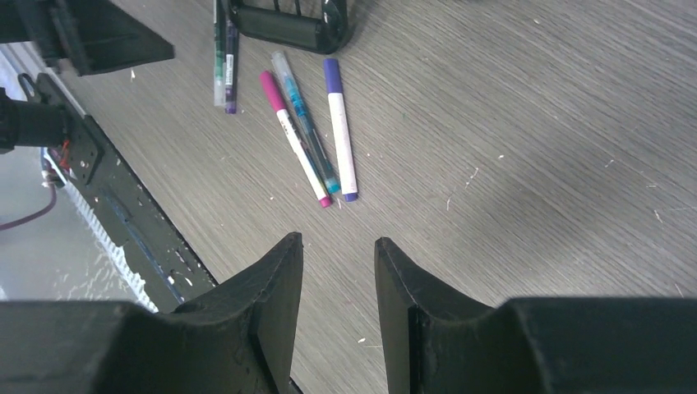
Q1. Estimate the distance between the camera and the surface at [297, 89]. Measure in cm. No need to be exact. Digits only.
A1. 32

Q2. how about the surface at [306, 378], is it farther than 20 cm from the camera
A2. yes

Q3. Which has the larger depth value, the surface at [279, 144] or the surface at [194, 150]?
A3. surface at [194, 150]

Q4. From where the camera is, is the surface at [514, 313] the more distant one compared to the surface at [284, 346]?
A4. no

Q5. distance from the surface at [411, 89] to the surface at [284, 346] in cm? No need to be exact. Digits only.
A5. 23

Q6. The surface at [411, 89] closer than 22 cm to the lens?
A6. no

